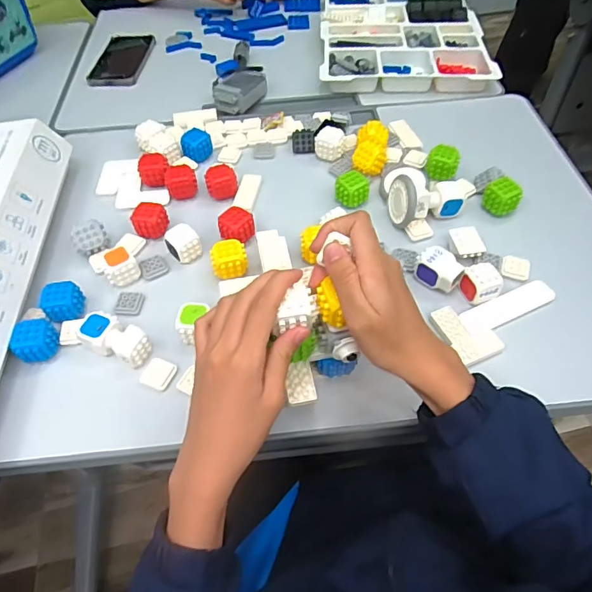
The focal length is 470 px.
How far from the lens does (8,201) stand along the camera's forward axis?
19.87 inches

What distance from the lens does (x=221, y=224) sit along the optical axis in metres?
0.528

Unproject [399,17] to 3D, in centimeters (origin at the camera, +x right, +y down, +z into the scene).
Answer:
(18.6, -49.9, 84.9)

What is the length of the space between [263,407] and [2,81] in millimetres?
822

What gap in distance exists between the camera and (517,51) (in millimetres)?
1569

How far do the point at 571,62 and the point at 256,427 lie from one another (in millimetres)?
1302

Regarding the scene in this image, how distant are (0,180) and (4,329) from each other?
189mm

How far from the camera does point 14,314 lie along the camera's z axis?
453 millimetres

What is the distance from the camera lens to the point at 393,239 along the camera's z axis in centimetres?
53.7

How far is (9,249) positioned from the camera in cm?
48.0

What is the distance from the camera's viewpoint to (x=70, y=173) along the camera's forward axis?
62.0cm

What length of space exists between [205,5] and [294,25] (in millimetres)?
205

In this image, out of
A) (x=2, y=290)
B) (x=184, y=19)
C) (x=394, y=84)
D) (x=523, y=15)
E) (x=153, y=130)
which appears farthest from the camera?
(x=523, y=15)

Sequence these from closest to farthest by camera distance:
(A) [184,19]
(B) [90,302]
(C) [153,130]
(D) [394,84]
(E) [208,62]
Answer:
(B) [90,302] < (C) [153,130] < (D) [394,84] < (E) [208,62] < (A) [184,19]

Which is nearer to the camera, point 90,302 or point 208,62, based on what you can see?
point 90,302

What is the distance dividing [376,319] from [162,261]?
0.297 m

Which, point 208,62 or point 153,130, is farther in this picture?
point 208,62

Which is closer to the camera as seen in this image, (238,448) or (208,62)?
(238,448)

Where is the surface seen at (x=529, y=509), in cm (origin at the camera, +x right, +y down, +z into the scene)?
(16.5, 15.0, 32.4)

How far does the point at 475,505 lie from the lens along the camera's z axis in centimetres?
33.1

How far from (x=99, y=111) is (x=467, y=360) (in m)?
0.649

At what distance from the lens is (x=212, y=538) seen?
1.022 ft

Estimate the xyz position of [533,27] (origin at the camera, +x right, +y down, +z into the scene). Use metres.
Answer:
(0.753, -0.849, 1.497)
